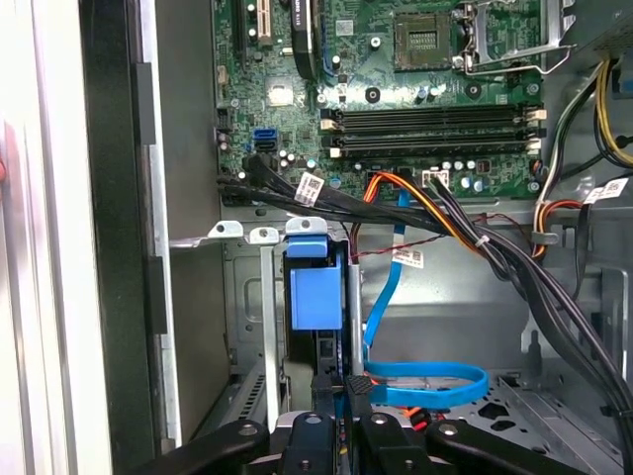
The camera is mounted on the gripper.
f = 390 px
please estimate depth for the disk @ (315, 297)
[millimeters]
roughly 166 millimeters

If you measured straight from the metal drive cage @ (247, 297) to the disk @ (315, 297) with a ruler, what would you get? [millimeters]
roughly 170 millimeters

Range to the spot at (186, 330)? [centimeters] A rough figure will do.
roughly 23 centimeters

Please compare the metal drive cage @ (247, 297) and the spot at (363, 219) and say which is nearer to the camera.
the spot at (363, 219)

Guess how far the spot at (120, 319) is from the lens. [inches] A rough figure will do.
roughly 6 inches

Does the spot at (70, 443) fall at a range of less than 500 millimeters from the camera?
yes

